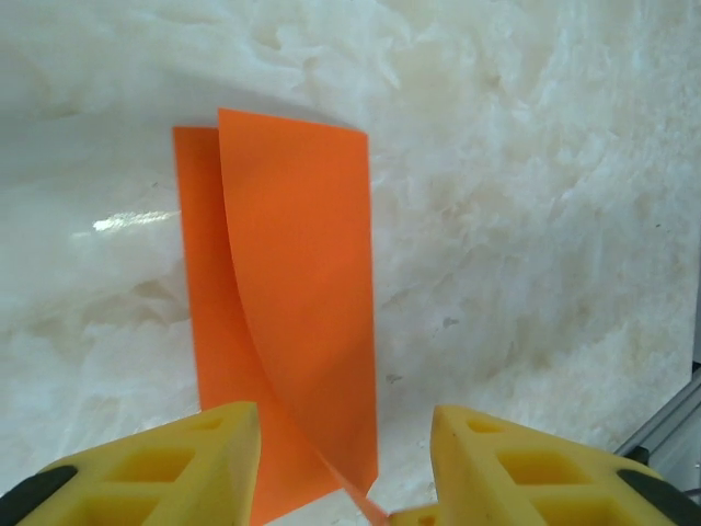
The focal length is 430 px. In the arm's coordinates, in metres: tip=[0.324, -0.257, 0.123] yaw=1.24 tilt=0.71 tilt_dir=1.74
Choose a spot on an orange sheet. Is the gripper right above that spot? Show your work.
Orange sheet: pixel (276, 189)
Going straight down, the gripper lands at: (189, 319)
Offset right in the picture ~ 0.039 m
Offset up in the picture ~ 0.055 m
Picture right, in the arm's axes = (cos(yaw), sin(yaw)) = (cos(1.24), sin(1.24)) = (0.325, 0.946)
Picture up, in the arm's axes = (-sin(yaw), cos(yaw)) = (-0.946, 0.325)
Move = offset right * picture right + offset up * picture up = 0.039 * (0.325, 0.946) + 0.055 * (-0.946, 0.325) = (-0.039, 0.055) m
New position = tip + move = (0.324, -0.257) + (-0.039, 0.055) = (0.285, -0.202) m
Distance to move = sqrt((-0.039)**2 + 0.055**2) = 0.067 m
Lined up (within 0.02 m)? 0.067 >= 0.02, so no
